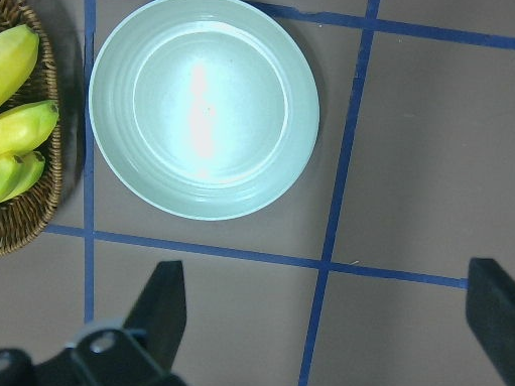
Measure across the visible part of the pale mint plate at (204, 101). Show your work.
True size ≈ 19.5 cm
Opposite edges: (89, 106), (317, 106)
Apparent size = 317 - 89 = 228 px
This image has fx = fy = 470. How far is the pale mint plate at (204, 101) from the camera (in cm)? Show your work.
Depth = focal length * true size / apparent size = 470 * 19.5 / 228 = 40.2 cm
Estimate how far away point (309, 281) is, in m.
0.479
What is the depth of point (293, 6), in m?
0.396
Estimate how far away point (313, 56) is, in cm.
40.8
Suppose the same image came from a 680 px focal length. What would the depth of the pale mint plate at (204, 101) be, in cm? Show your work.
Depth = focal length * true size / apparent size = 680 * 19.5 / 228 = 58.2 cm
